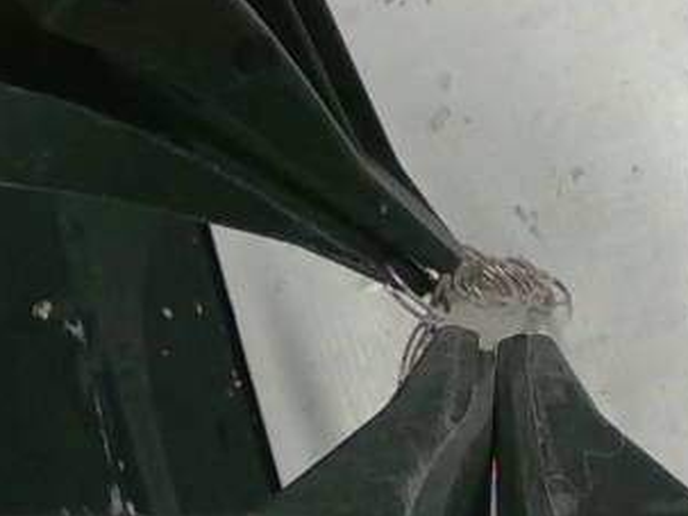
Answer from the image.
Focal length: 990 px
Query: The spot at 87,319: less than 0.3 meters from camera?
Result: no
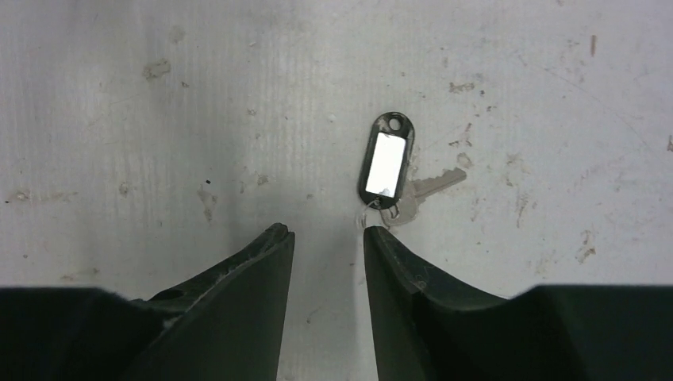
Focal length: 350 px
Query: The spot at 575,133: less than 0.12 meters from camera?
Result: no
